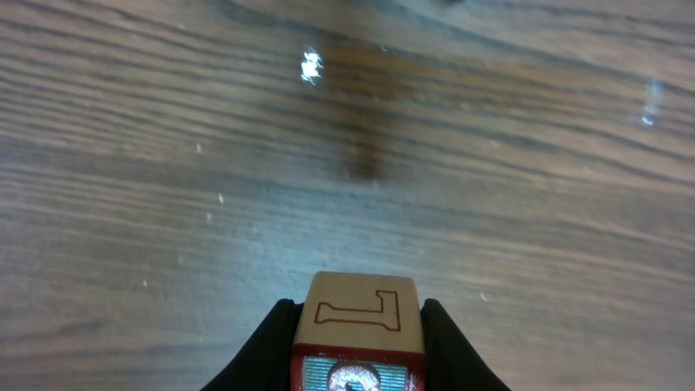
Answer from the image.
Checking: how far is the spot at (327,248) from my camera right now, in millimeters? 158 mm
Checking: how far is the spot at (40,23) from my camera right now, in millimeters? 120 mm
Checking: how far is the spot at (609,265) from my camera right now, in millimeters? 161 mm
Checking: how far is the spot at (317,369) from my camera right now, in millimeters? 75 mm
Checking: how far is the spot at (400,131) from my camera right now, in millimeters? 135 mm
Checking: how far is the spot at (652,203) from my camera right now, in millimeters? 148 mm
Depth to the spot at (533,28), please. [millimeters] 120 mm
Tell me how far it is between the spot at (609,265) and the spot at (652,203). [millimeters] 33 mm
